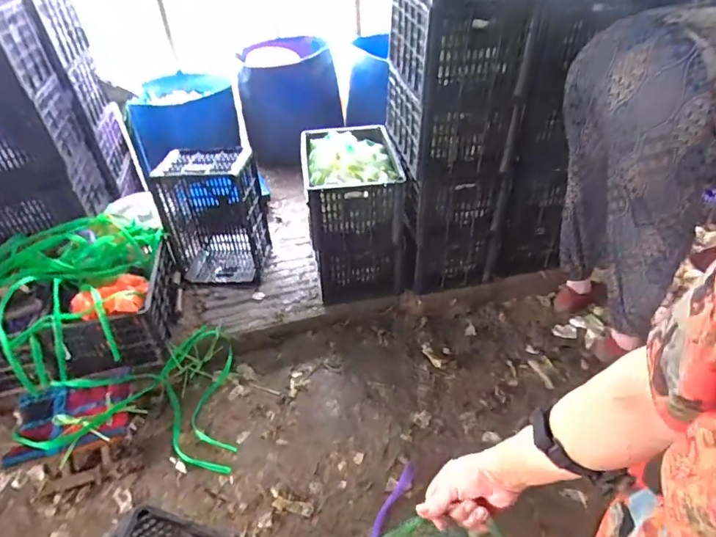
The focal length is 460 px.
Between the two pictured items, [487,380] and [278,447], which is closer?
[278,447]

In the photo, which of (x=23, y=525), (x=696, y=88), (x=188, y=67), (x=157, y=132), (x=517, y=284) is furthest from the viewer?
(x=188, y=67)

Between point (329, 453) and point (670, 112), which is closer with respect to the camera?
point (670, 112)

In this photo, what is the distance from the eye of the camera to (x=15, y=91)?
4.263ft

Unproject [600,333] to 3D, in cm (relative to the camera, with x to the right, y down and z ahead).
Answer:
(78.2, 20.9, 149.8)

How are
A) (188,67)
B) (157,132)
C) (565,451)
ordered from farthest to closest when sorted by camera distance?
(188,67), (157,132), (565,451)

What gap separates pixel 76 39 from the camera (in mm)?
1655

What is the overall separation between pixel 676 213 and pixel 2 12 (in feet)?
6.073

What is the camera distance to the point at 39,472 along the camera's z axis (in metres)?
1.239

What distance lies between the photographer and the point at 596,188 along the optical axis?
44.05 inches

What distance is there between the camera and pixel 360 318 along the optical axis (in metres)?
1.540

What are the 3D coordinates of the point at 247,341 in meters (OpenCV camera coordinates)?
(-0.349, 0.230, 1.467)

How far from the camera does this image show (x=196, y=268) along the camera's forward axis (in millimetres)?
1691

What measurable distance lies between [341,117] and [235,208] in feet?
2.392

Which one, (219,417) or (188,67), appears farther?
(188,67)

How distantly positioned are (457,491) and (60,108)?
1605mm

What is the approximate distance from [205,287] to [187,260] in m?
0.154

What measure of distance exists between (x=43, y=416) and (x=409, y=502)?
0.991m

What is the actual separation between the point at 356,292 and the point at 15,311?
37.63 inches

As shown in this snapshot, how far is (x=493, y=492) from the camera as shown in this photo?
0.539 metres

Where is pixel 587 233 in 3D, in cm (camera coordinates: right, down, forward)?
(63.1, -9.6, 127.5)

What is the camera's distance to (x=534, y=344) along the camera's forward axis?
1557 millimetres

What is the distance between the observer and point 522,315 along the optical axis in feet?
5.112
